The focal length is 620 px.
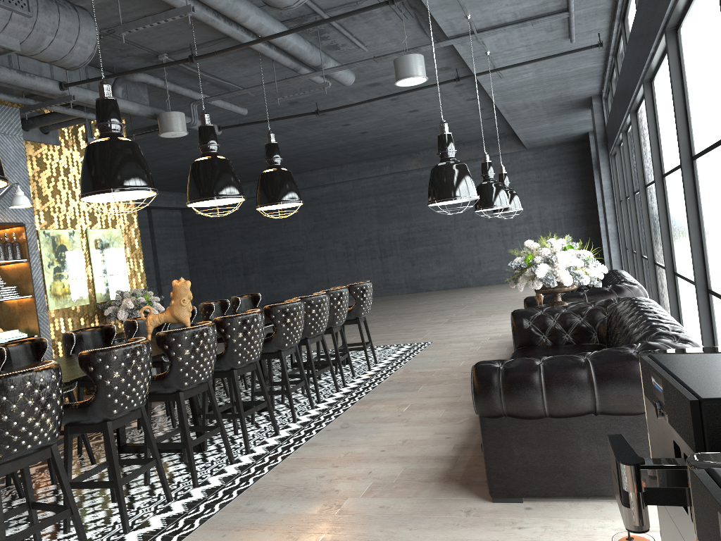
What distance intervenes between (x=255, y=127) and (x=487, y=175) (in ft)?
24.6

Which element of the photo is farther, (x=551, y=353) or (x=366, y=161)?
(x=366, y=161)

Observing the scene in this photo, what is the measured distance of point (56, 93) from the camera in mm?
6638

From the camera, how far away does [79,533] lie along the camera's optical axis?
3329 millimetres

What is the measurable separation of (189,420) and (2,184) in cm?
313

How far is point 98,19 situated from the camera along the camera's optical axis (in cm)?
677

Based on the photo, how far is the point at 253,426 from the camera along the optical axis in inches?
225

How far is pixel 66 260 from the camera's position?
8595mm

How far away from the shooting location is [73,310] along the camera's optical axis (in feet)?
28.4

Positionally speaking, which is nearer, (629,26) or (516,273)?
(516,273)

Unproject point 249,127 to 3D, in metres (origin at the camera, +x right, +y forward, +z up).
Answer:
(-2.29, 12.89, 2.83)

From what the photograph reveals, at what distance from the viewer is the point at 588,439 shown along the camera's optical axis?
10.7 feet

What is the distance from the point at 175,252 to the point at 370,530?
19.7 m

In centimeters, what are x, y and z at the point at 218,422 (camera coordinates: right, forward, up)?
(-106, 467, -118)

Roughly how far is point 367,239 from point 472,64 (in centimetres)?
1177

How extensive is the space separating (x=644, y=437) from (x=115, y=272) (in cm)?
817

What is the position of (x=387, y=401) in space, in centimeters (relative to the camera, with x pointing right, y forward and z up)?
(26, 602, -133)

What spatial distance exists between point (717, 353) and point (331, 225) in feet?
64.2

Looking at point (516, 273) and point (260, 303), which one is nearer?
point (516, 273)

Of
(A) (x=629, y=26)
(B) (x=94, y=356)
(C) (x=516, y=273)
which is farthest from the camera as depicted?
(A) (x=629, y=26)

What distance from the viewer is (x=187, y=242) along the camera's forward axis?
73.2 feet

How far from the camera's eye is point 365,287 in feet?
25.2

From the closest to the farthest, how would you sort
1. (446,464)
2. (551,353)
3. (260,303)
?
(446,464) < (551,353) < (260,303)
